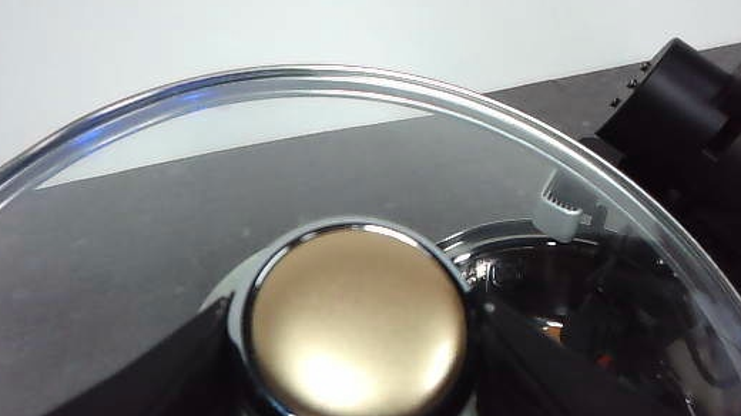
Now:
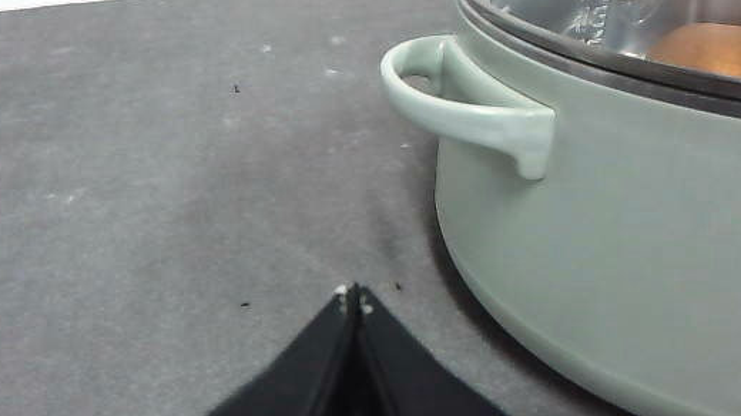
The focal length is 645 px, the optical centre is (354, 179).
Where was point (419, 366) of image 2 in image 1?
on the gripper
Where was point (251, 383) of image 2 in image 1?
on the gripper
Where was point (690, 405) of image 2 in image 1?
out of view
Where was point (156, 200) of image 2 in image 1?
out of view
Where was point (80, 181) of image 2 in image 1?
hidden
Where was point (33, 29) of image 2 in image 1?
[51, 218]
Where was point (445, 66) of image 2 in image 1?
hidden
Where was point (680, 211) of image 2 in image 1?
out of view
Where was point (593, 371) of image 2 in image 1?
out of view
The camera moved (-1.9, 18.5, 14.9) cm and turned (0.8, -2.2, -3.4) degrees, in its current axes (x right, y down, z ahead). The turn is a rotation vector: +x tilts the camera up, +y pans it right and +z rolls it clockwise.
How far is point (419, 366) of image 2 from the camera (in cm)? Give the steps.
Match in image 1: it moves with the camera, so can't triangulate
Estimated depth ≈ 9.5 cm
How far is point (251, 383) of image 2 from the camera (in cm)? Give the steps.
Match in image 1: it moves with the camera, so can't triangulate
Estimated depth ≈ 9.1 cm
